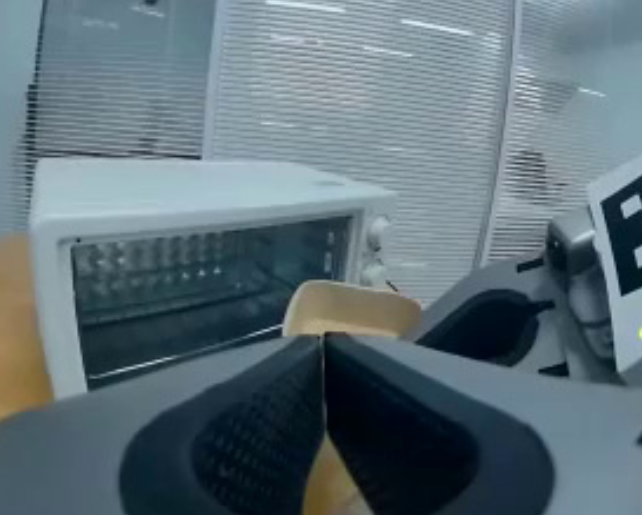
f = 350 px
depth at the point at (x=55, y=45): 104.8 cm
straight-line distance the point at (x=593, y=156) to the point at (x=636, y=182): 160.7 cm
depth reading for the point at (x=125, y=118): 113.7 cm
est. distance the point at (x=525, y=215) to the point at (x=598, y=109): 57.5 cm
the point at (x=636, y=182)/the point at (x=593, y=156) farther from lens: the point at (x=593, y=156)
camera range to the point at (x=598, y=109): 120.3 cm
